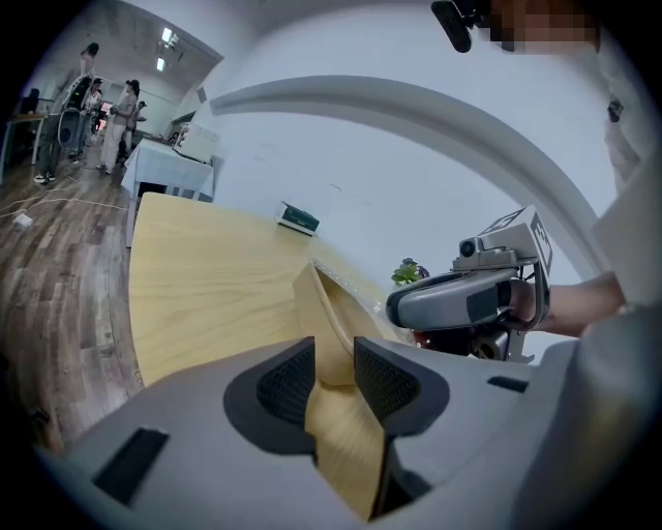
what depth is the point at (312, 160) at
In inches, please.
Depth: 27.5 inches.
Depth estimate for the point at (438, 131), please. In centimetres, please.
Estimated at 46.6 centimetres.
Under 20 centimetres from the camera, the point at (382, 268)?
no
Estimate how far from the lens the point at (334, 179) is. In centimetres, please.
That's 66.1 centimetres.
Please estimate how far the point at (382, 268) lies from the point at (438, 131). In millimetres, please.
Straight line: 640 millimetres.
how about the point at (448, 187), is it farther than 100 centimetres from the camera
no
